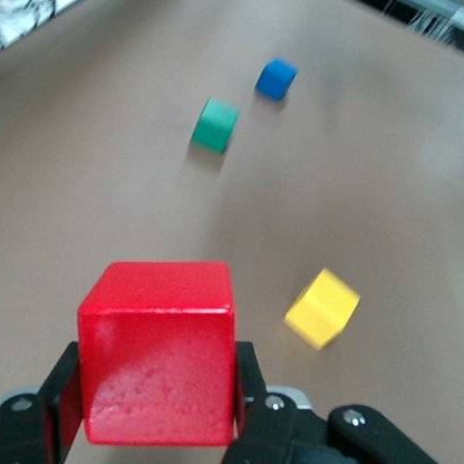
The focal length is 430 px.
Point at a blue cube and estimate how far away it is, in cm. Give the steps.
Location: (278, 74)
Edges: (267, 95), (285, 61)
Apparent span = √((285 - 267)² + (95 - 61)²) = 38 px
Real span ≈ 6.3 cm
Depth = focal length · real span / apparent span = 430 · 6.3 / 38 = 71.3 cm
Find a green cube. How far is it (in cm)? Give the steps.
Location: (219, 117)
Edges: (207, 146), (224, 103)
Apparent span = √((224 - 207)² + (146 - 103)²) = 46 px
Real span ≈ 6.4 cm
Depth = focal length · real span / apparent span = 430 · 6.4 / 46 = 59.8 cm
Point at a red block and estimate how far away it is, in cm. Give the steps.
Location: (156, 321)
Edges: (79, 354), (234, 354)
Apparent span = 234 - 79 = 155 px
Real span ≈ 5.0 cm
Depth = focal length · real span / apparent span = 430 · 5.0 / 155 = 13.9 cm
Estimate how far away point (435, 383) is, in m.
0.474
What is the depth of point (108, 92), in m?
0.633
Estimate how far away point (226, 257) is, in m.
0.498
